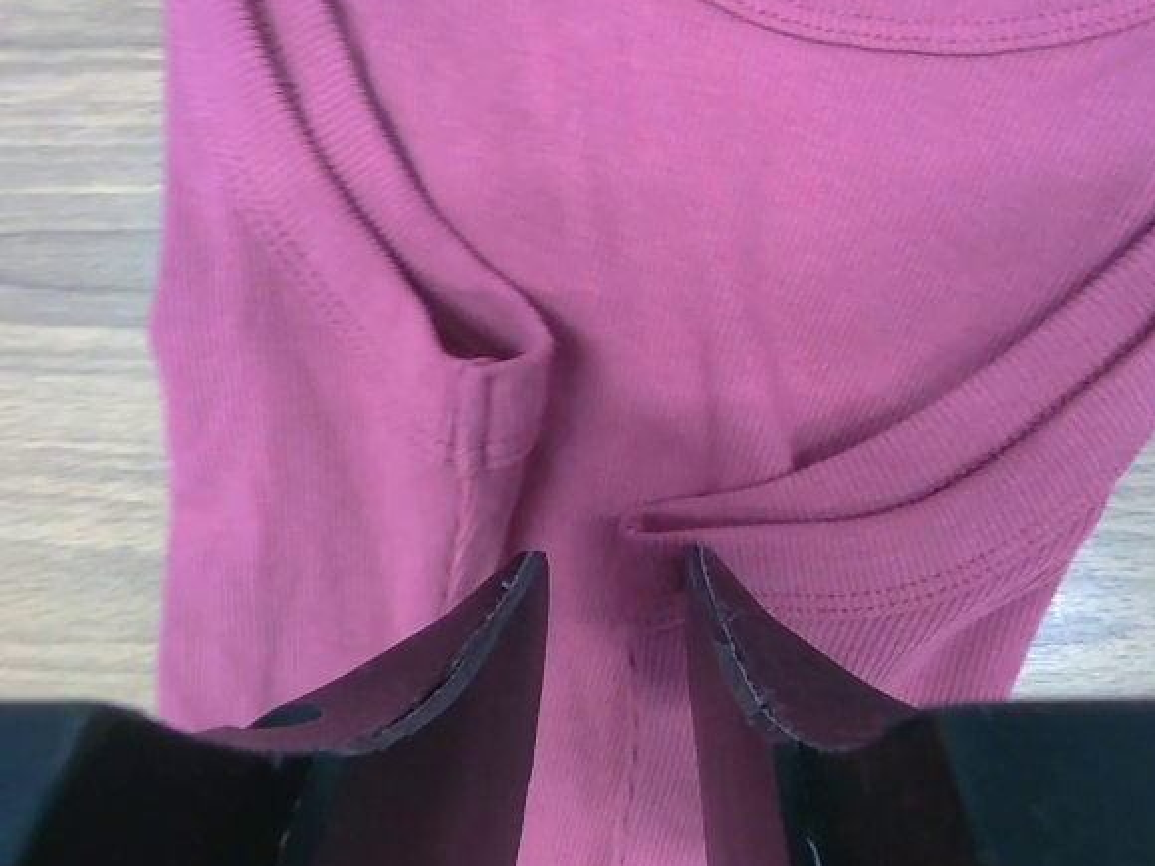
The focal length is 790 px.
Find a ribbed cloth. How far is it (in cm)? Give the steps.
Location: (829, 283)
Edges: (172, 461), (1128, 461)
Size in the image = 1128 - 172 = 956 px
Real size ~ 19.8 cm
Depth = focal length * real size / size in the image = 790 * 19.8 / 956 = 16.4 cm
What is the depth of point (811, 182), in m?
0.152
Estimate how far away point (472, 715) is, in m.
0.085
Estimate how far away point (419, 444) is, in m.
0.158
